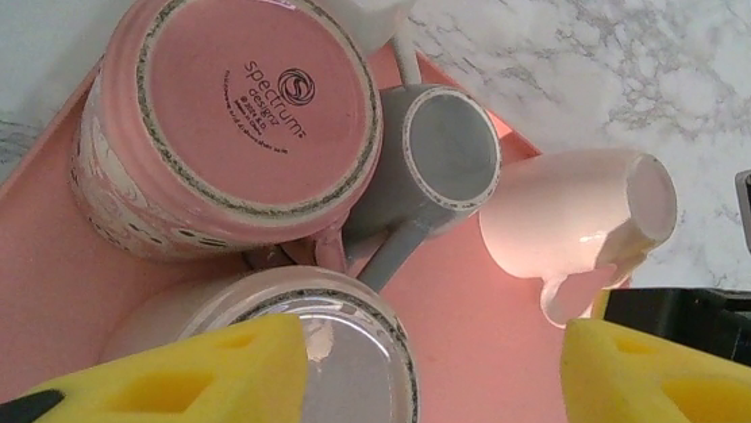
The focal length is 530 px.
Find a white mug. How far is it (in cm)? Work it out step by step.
Position in the image: (569, 214)
Endpoints: (529, 159), (631, 271)
Apparent size = √((631 − 529)² + (271 − 159)²) = 151 px
Physical size ≈ 9.0 cm
Distance from the camera = focal length × physical size ÷ apparent size = 530 × 9.0 ÷ 151 = 31.6 cm
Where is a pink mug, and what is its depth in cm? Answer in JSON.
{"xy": [230, 137], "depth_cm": 15.0}
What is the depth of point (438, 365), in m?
0.31
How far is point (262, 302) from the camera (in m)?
0.15
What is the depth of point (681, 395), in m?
0.07
